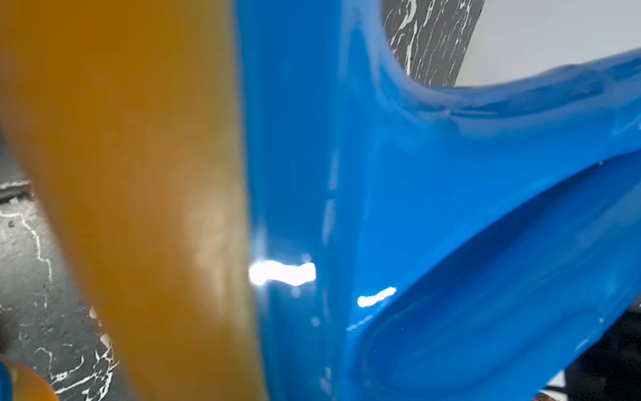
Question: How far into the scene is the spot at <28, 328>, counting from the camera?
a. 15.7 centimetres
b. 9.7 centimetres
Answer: a.

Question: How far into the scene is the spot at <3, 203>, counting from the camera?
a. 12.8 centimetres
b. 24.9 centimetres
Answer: a.

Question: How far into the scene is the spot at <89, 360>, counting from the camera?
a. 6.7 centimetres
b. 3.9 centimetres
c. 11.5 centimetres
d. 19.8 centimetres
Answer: d.

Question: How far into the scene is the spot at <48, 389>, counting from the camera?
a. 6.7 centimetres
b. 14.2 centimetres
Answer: b.

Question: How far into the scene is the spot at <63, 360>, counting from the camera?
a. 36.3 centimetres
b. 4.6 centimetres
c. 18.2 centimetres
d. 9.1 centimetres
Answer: c.

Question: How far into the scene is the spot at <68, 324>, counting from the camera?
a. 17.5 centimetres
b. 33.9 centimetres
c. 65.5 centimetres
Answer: a.

